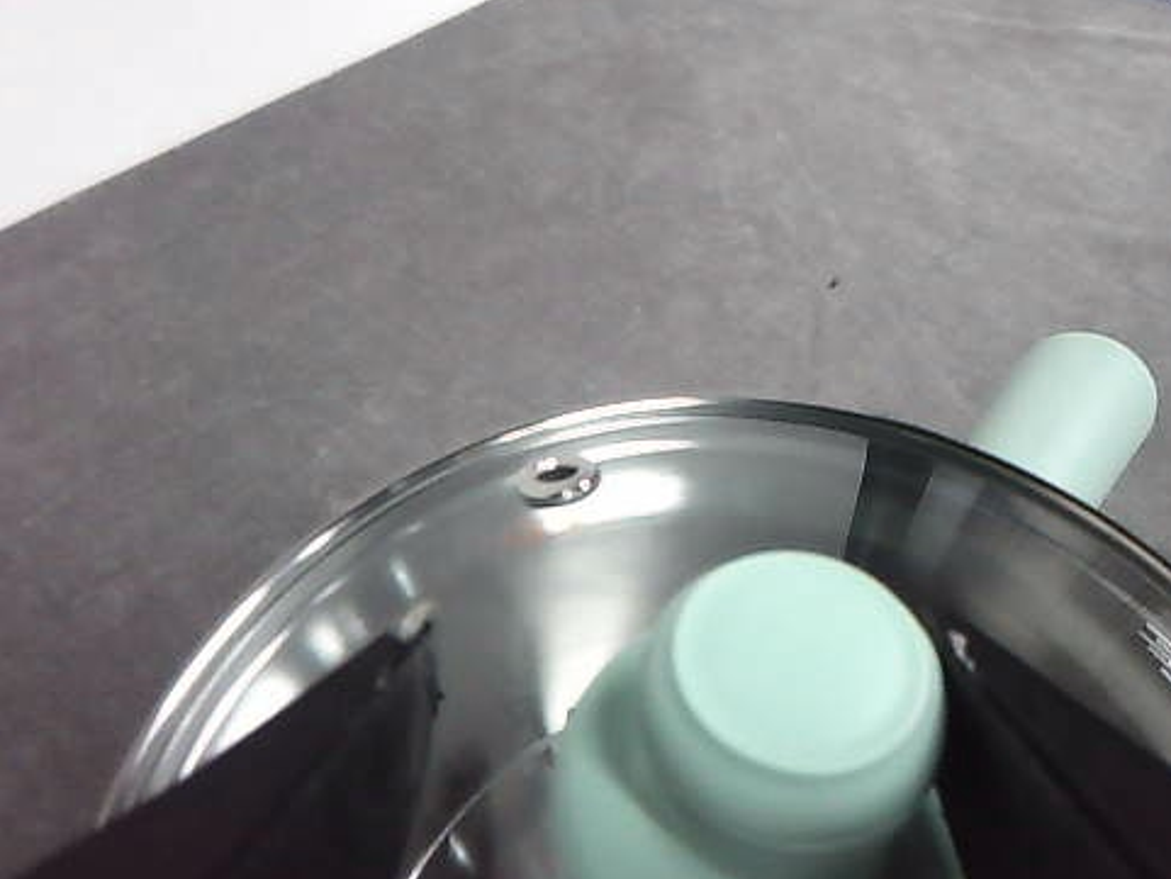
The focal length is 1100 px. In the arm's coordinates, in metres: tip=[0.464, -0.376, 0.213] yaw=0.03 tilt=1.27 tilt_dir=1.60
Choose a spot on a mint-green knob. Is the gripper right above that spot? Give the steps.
Mint-green knob: at (787, 697)
Spot straight below the gripper: (686, 646)
Error right in the picture ≈ 0.010 m
Error up in the picture ≈ -0.013 m
Picture right, in the arm's axes = (cos(yaw), sin(yaw)) = (cos(0.03), sin(0.03)) = (1.000, 0.030)
Picture up, in the arm's axes = (-sin(yaw), cos(yaw)) = (-0.030, 1.000)
Move = error right × picture right + error up × picture up = 0.010 × (1.000, 0.030) + (-0.013) × (-0.030, 1.000) = (0.010, -0.013) m
New position = tip + move = (0.464, -0.376) + (0.010, -0.013) = (0.474, -0.389) m
Length of the move = √(0.010² + (-0.013)²) = 0.016 m
Lined up (within 0.02 m)? 0.016 < 0.02, so yes
